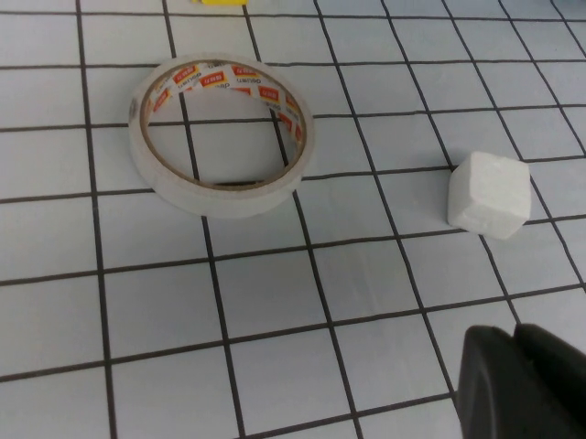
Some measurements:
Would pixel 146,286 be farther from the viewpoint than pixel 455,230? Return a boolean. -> False
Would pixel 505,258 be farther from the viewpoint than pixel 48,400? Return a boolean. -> True
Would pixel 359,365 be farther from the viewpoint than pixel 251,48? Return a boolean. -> False
